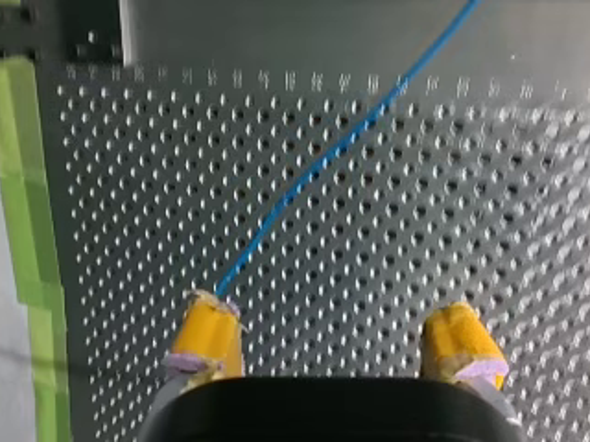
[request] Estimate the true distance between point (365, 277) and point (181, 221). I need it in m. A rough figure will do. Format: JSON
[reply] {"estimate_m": 0.16}
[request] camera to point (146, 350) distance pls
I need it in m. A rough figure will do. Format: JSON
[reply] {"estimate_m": 0.51}
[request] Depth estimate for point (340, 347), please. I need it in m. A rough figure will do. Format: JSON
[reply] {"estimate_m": 0.45}
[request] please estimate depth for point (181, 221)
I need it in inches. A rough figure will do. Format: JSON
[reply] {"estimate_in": 18}
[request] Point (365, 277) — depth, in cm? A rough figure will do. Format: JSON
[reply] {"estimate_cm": 42}
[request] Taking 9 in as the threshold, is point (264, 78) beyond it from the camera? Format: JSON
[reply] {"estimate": true}
